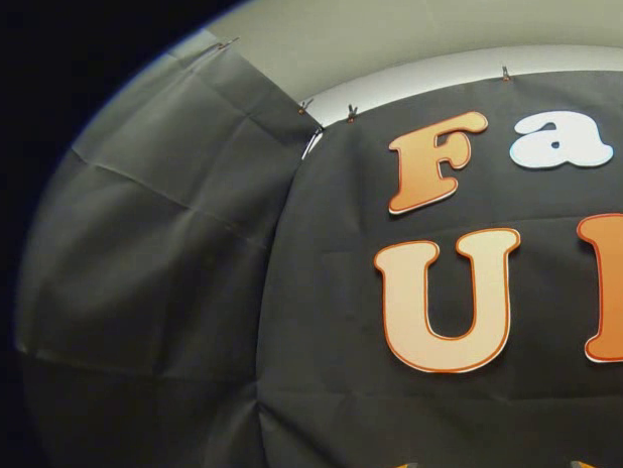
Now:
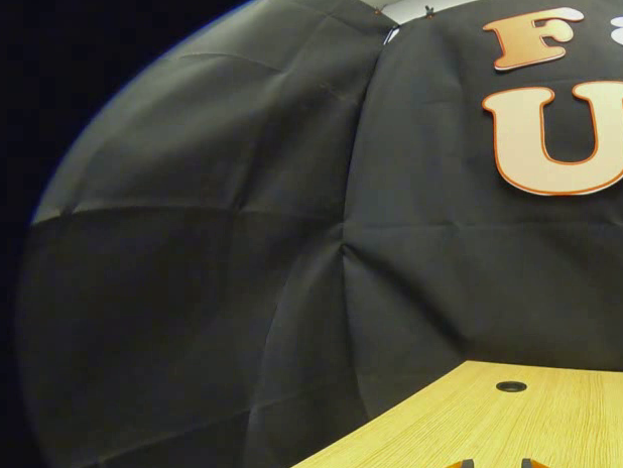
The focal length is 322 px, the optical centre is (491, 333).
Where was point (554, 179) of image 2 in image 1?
[437, 355]
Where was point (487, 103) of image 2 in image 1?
[378, 260]
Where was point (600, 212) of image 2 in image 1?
[480, 388]
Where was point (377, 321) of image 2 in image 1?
out of view
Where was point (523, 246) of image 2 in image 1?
[412, 416]
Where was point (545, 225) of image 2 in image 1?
[430, 396]
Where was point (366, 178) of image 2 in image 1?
[275, 338]
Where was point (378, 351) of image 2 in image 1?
out of view
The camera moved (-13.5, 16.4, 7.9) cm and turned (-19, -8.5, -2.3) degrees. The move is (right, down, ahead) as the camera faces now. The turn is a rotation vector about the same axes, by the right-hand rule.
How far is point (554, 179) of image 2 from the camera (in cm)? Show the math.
Same point in image 1: (437, 355)
Lens distortion: too large to triangulate
Depth by eye: about 55.7 cm
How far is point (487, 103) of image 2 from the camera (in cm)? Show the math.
Same point in image 1: (378, 260)
Lens distortion: too large to triangulate
Depth by eye: about 53.8 cm
